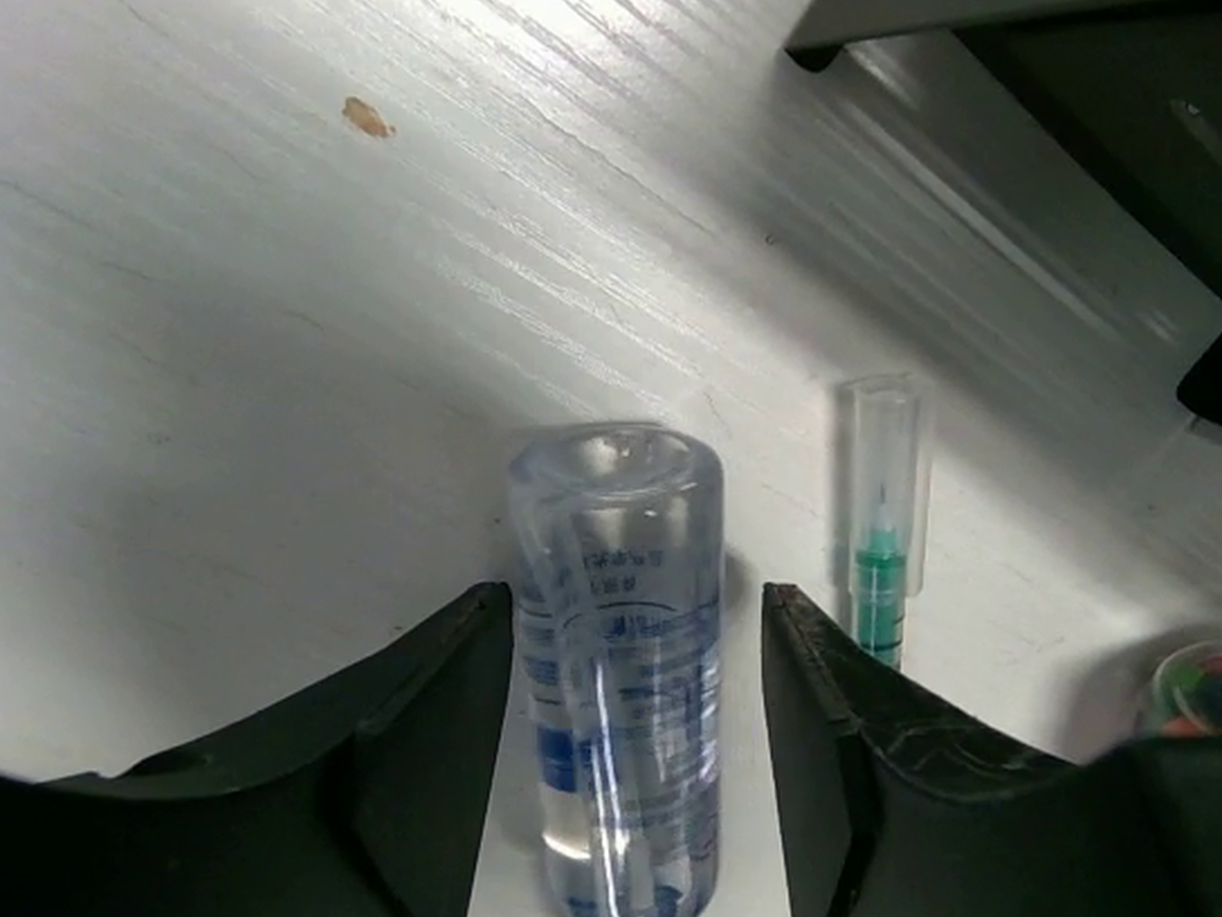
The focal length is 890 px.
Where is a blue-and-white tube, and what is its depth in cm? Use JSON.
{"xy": [616, 677], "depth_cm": 13.7}
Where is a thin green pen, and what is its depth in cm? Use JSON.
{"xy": [879, 560], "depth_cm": 15.6}
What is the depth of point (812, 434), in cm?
15.0
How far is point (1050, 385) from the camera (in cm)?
15.7
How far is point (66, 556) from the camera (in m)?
0.129
